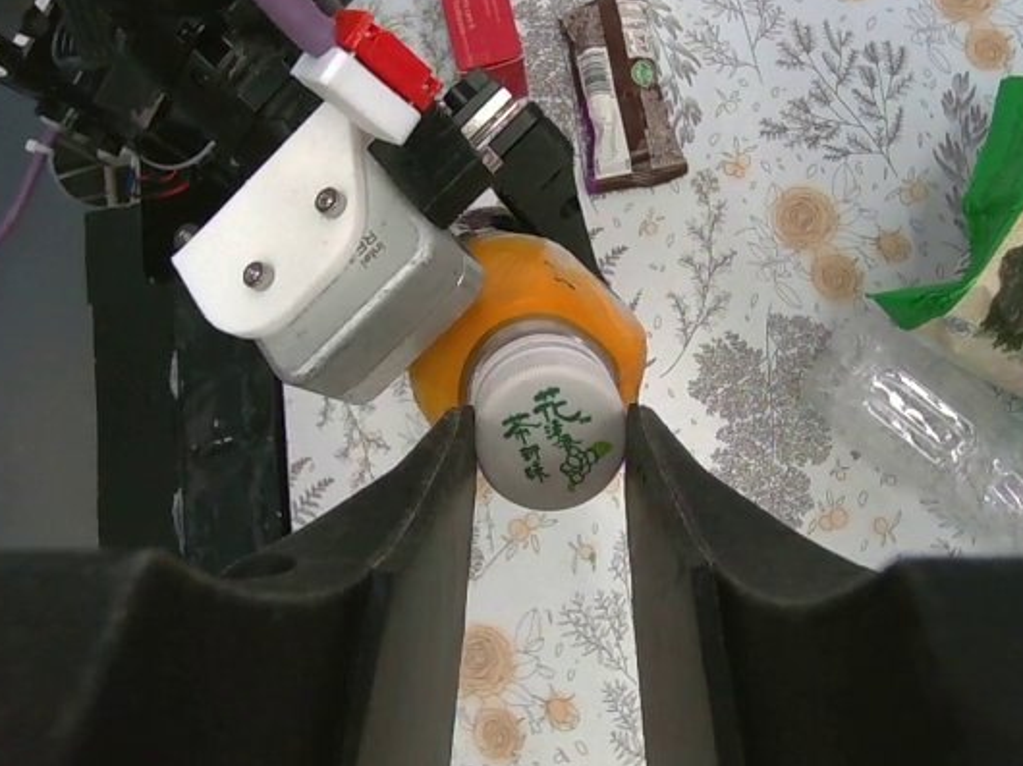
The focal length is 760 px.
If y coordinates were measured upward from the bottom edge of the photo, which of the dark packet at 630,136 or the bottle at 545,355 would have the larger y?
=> the dark packet
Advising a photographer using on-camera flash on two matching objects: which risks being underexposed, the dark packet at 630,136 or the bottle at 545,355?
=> the dark packet
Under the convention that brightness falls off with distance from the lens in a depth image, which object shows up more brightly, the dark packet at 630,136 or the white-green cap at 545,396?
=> the white-green cap
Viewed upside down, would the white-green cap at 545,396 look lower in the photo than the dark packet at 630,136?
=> no
